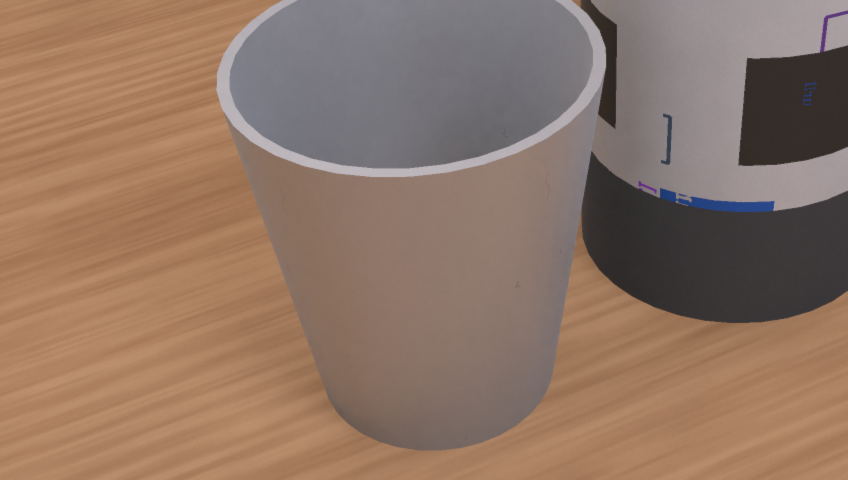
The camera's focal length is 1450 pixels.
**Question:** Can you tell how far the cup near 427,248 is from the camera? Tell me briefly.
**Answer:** About 322 mm from the camera.

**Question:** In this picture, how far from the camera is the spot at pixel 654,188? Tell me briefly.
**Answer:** Roughly 390 mm from the viewpoint.

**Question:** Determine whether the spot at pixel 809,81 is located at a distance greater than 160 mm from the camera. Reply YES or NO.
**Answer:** YES

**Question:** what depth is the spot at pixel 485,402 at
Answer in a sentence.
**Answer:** It's 368 mm away.

